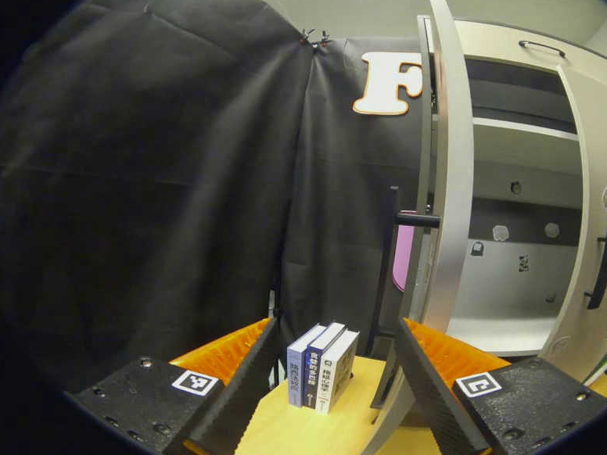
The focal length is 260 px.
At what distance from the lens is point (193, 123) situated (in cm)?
42.8

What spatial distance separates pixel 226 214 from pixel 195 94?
30.2 cm

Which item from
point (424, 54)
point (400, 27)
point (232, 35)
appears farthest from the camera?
point (400, 27)

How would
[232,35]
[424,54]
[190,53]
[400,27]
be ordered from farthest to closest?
[400,27] → [232,35] → [190,53] → [424,54]

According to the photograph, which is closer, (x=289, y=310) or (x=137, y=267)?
(x=137, y=267)

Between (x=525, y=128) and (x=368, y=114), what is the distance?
1.613 ft

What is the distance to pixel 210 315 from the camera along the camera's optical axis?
1.664 feet

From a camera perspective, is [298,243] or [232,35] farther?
[298,243]

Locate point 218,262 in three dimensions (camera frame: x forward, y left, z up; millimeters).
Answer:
(531, 190, -88)

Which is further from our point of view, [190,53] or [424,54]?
[190,53]

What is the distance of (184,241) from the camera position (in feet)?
1.47

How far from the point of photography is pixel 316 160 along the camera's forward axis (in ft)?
2.42

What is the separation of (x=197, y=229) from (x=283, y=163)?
343mm

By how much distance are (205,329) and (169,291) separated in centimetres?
14.3

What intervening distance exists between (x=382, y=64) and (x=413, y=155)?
1.274ft

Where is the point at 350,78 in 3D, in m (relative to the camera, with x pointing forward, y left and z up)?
(0.702, -0.140, 0.576)

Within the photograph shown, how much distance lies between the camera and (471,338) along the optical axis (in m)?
0.34

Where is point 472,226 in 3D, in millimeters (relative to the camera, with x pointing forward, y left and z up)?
(509, -409, -3)

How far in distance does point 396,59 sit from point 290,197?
63.3 cm

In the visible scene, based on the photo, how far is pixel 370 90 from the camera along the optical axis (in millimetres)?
658

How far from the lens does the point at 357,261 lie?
2.325ft

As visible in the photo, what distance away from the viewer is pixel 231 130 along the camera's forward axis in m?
0.51

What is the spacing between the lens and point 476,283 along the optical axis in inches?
19.93
